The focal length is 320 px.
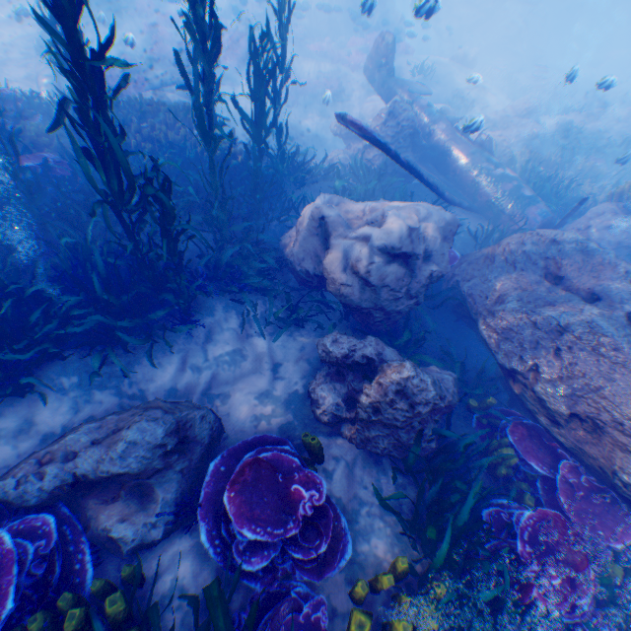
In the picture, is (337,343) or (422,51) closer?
(337,343)

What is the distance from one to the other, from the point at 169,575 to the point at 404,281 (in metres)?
5.10

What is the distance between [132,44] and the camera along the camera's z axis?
889cm

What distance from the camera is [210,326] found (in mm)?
6145

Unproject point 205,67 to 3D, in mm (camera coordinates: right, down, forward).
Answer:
(-1583, -3570, 4543)

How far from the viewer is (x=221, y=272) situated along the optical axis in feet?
20.7

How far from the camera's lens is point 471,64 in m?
21.2

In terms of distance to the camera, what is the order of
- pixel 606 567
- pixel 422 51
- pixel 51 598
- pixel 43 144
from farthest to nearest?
pixel 422 51 > pixel 43 144 > pixel 606 567 > pixel 51 598

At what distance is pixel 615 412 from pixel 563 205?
1001cm

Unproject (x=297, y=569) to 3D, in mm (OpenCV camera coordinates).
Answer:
(-200, 2790, 3467)

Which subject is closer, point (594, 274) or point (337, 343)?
point (337, 343)

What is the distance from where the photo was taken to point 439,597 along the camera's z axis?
10.5 ft

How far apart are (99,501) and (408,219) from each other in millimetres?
6063

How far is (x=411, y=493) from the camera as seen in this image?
4301mm

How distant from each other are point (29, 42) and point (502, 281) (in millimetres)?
23014

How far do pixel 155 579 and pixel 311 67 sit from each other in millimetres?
24279

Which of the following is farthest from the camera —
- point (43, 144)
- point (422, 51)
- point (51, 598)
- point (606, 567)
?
point (422, 51)

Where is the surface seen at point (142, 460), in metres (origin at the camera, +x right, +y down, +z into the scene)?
(-2.04, 1.72, 3.73)

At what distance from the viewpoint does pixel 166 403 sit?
4293 mm

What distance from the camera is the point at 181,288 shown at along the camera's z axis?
5.60 m

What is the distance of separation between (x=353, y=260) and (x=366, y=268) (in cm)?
26

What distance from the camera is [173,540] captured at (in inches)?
149

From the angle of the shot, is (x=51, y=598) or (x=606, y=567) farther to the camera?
(x=606, y=567)
